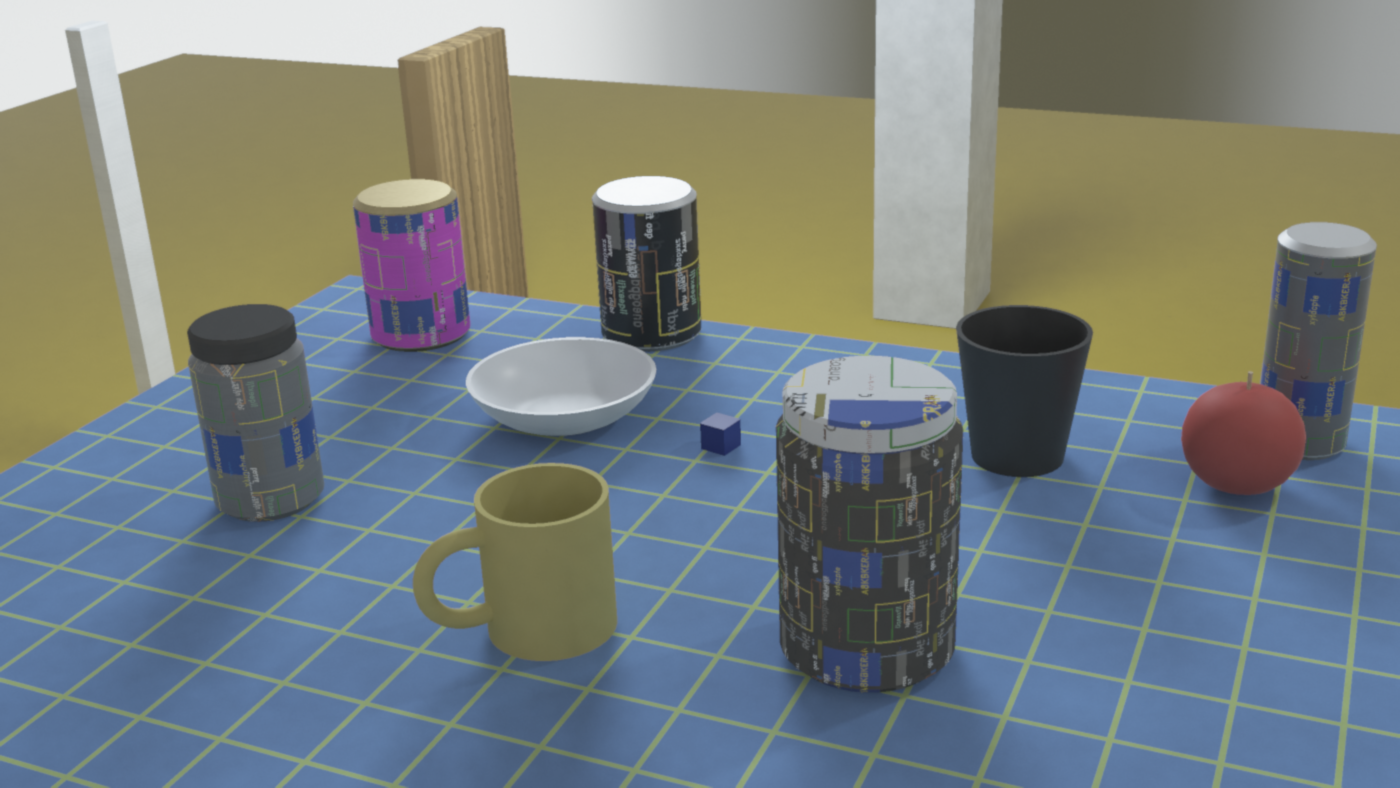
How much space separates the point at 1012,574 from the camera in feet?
2.731

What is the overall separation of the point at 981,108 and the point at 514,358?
2515 mm

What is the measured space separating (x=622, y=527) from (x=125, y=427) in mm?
372

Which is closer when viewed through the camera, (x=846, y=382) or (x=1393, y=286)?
(x=846, y=382)

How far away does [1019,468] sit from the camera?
928mm

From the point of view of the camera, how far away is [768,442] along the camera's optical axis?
38.84 inches

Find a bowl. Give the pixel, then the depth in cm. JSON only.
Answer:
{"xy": [561, 384], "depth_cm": 106.4}

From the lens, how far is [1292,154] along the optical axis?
465.6cm

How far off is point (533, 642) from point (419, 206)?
43.1 centimetres

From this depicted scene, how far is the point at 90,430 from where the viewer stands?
104.0 cm

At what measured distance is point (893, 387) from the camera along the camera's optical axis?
0.716 meters

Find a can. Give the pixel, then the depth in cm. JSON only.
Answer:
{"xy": [1319, 327], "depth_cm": 89.9}

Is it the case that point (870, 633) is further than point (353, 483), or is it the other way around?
point (353, 483)

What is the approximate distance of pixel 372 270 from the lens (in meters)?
1.121

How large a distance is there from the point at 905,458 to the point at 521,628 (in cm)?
21.4

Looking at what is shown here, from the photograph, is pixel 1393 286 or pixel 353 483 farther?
pixel 1393 286

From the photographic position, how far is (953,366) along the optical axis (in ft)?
3.553

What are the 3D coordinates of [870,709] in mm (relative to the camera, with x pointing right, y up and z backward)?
(79, -147, -729)

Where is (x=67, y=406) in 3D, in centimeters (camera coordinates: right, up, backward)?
(-133.6, -2.6, -331.5)
